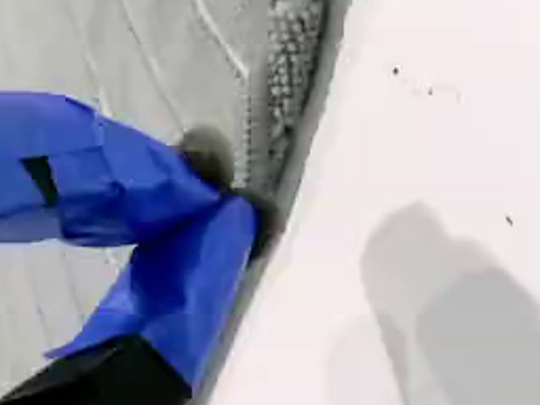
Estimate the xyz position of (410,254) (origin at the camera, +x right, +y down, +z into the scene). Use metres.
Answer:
(0.022, 0.008, 0.147)

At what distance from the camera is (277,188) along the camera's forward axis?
0.597 ft

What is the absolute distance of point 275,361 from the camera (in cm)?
18.0

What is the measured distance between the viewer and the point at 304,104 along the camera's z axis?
17.5 centimetres

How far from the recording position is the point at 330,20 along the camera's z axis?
6.72 inches

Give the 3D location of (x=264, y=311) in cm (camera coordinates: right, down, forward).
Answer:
(-0.1, 2.1, 18.5)

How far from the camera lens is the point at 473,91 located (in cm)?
13.5

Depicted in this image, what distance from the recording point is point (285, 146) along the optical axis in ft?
0.59

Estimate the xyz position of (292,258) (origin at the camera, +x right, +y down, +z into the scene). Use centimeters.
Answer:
(0.4, 1.0, 17.7)

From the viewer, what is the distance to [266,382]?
0.18m

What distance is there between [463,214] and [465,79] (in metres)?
0.02

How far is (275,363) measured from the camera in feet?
0.59

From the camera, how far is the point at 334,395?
16.4 centimetres

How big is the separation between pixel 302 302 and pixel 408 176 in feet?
0.12
